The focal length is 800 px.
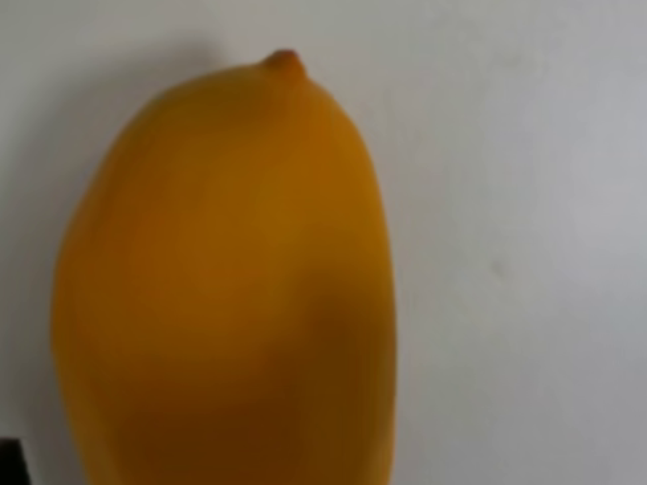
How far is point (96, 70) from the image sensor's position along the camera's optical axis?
0.152 meters

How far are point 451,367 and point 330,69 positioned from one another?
6.8 centimetres

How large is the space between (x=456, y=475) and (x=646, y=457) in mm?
44

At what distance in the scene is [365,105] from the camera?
0.161 meters

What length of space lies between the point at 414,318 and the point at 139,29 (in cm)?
7.9

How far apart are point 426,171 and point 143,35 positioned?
2.40 inches

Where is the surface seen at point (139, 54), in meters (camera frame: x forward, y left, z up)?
(0.153, 0.035, 0.035)

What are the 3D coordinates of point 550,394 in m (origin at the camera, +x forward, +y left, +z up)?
(0.176, -0.050, -0.033)

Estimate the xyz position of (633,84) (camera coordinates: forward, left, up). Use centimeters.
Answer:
(16.5, -6.3, 3.2)

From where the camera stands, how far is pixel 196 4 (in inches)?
5.97

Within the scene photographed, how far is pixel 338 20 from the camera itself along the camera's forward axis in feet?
0.511

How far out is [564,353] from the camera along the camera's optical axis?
0.175 metres

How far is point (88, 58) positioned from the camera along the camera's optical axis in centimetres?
15.1

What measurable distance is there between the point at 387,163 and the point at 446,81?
0.020 m

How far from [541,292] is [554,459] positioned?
39 mm

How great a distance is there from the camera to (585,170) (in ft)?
0.549

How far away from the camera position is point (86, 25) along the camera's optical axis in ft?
0.487

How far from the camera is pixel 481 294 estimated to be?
0.170 metres
